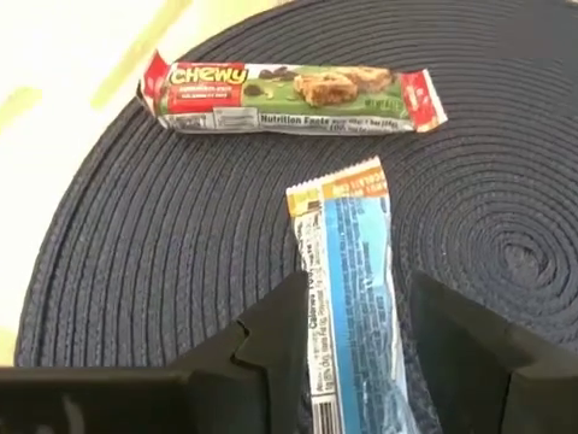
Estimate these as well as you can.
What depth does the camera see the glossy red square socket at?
not in the image
Is the blue bar less than 0.072 m out from the lens? (yes/no)
no
Judge whether point x=436, y=104 lies more than 0.1 m away from the camera. (yes/no)
yes
